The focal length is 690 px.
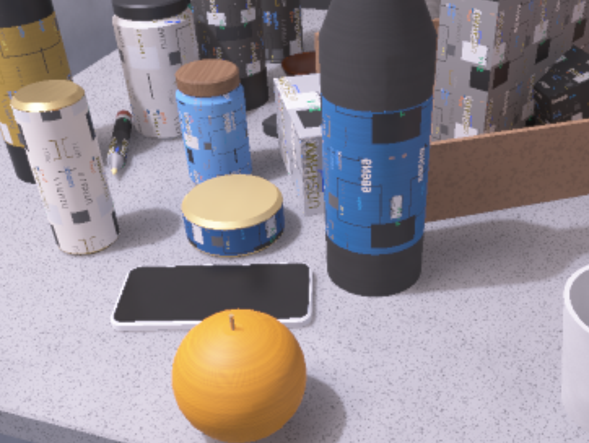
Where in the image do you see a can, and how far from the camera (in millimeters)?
(280,5), 897 millimeters

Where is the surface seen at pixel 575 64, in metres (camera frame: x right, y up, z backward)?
(0.278, 0.155, -0.682)

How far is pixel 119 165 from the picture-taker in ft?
2.289

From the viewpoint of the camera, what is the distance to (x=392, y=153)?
1.491 feet

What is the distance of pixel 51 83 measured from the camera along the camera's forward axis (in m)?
0.547

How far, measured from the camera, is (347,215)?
488 mm

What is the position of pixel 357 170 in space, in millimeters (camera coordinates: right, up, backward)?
(42, 34, -464)

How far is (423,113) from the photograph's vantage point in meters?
0.452

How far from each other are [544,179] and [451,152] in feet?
0.331

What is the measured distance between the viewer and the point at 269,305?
0.506 m

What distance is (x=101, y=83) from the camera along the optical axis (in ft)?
2.977

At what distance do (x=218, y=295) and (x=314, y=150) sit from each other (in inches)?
6.00

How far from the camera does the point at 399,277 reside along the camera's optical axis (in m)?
0.513
